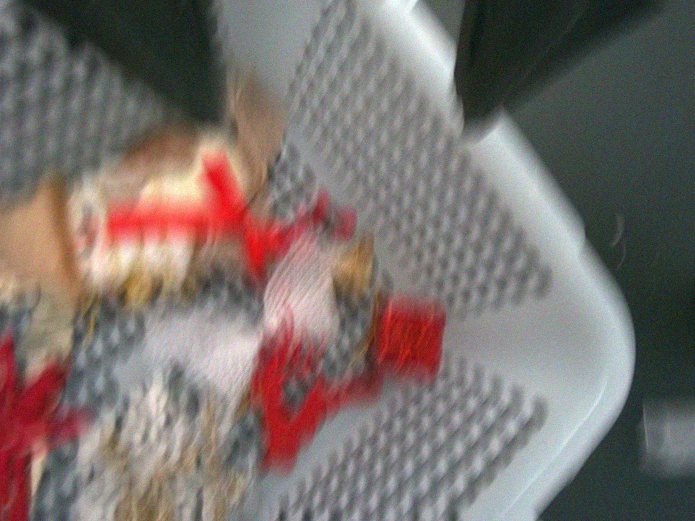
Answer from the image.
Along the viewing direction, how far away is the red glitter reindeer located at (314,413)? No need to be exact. 231 millimeters
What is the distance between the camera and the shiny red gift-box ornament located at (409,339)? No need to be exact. 220 millimeters
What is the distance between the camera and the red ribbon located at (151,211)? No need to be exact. 204 millimeters
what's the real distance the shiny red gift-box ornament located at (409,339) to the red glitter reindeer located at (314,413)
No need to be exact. 67 millimeters
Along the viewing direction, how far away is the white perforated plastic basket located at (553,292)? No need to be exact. 183 millimeters
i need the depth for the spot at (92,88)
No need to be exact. 187 millimeters
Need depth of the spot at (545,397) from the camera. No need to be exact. 181 millimeters
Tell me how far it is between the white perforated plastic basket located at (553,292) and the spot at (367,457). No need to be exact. 120 millimeters
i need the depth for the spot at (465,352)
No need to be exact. 237 millimeters
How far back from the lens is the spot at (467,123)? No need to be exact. 87 millimeters
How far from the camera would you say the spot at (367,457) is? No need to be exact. 213 millimeters
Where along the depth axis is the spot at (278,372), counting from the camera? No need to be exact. 223 millimeters
